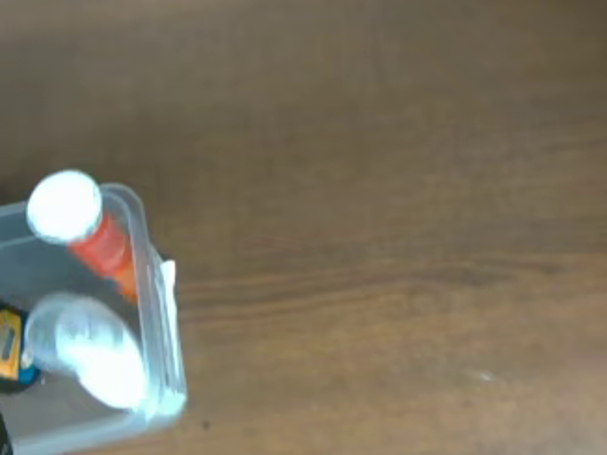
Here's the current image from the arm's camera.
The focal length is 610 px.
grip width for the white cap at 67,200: 1.3 inches.
